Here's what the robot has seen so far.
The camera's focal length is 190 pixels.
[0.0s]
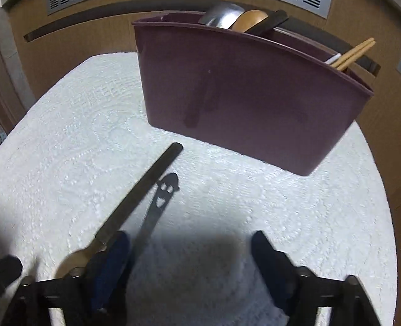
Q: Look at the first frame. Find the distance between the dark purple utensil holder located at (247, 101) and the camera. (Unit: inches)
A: roughly 5.1 inches
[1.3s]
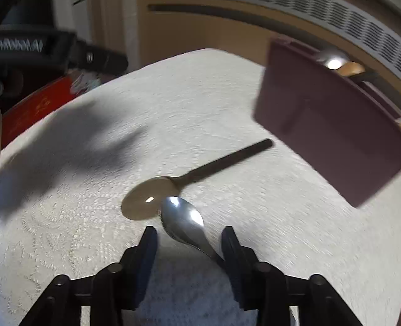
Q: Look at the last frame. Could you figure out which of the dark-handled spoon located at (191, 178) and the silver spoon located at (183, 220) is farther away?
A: the dark-handled spoon
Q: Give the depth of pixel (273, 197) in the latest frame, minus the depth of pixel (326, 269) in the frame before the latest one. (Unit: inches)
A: 1.9 inches
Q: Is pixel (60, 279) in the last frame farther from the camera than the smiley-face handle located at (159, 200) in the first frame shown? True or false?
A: false
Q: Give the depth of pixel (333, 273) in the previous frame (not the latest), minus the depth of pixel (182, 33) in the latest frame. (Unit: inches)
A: -13.9 inches
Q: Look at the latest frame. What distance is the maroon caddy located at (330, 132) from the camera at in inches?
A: roughly 6.0 inches
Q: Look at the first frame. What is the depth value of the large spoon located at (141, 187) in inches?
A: roughly 5.5 inches
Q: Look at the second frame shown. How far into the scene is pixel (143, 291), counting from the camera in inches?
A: roughly 2.7 inches
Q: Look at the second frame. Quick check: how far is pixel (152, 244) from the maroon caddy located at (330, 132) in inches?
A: roughly 7.0 inches
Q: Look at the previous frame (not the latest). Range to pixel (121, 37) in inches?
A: roughly 12.2 inches
